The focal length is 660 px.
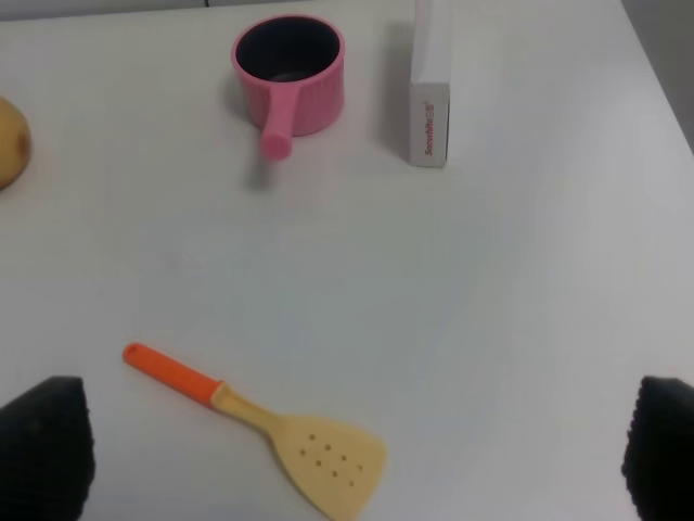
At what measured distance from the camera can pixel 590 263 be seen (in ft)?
1.492

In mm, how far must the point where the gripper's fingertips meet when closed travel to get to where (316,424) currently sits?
274

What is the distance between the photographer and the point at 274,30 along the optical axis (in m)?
0.541

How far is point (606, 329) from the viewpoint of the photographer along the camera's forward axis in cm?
42.3

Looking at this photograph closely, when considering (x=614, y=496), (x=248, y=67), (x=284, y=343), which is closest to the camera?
(x=614, y=496)

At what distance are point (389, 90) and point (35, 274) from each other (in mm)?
319

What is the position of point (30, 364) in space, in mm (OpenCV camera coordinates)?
(-202, 65, 424)

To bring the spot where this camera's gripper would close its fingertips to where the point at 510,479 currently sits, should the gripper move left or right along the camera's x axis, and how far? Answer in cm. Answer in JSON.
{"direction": "right", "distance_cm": 8.6}

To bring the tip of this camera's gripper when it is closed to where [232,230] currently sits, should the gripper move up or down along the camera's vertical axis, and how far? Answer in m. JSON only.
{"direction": "up", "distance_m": 0.053}

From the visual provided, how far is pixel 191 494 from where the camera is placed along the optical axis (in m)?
0.370

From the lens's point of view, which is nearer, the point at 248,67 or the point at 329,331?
the point at 329,331

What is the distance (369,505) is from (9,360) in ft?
0.811

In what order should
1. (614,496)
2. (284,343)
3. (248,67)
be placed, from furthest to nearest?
(248,67)
(284,343)
(614,496)

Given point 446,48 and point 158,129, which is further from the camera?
point 158,129

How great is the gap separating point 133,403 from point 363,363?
14.2cm

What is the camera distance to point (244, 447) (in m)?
0.385

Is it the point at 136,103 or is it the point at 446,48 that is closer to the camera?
the point at 446,48

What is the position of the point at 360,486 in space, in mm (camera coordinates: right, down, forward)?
(6, 123, 363)

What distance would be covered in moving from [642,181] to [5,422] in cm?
49.1

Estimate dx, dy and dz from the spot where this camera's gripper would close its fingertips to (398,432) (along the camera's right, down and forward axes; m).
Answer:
(0.026, 0.070, 0.266)

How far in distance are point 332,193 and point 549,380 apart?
20.9 cm

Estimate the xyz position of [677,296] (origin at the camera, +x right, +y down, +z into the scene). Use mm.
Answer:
(214, 23, 435)

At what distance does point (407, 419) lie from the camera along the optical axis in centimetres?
39.1

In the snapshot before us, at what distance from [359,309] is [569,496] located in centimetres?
16.7

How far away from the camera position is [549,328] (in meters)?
0.425

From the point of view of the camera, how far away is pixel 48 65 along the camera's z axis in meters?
0.615

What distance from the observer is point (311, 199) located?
1.648ft
